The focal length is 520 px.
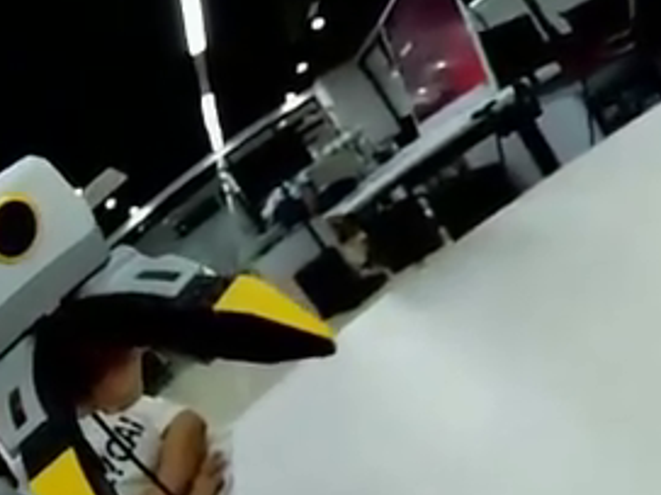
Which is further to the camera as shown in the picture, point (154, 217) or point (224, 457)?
point (154, 217)

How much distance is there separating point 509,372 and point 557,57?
101.05 inches

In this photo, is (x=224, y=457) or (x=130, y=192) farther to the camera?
(x=130, y=192)

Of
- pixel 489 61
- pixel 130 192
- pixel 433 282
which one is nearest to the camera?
pixel 433 282

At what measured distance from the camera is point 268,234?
4.027 meters

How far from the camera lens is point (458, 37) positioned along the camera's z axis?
0.610 metres

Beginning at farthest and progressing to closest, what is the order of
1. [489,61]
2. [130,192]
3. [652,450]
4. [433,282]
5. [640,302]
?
[130,192], [489,61], [433,282], [640,302], [652,450]

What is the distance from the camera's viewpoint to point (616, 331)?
220mm

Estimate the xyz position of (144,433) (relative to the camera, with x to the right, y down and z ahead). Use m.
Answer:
(-0.351, 0.308, 0.847)

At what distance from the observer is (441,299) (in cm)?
42.1

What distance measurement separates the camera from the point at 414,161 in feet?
1.916

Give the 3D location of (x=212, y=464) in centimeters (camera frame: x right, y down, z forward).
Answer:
(-22.9, 37.1, 85.1)

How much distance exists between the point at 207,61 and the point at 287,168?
1121 mm

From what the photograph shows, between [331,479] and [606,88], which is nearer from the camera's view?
[331,479]

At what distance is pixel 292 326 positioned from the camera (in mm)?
173

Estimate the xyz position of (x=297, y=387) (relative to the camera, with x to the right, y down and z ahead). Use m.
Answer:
(-0.033, 0.126, 0.461)

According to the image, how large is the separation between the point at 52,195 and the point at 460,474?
0.719 ft

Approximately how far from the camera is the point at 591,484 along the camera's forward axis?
14.8 cm

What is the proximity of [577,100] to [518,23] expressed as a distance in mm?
908

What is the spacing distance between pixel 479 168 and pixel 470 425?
224.5 cm

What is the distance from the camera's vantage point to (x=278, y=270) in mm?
3910

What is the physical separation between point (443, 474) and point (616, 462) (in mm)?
85

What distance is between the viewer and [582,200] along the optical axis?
42.8cm
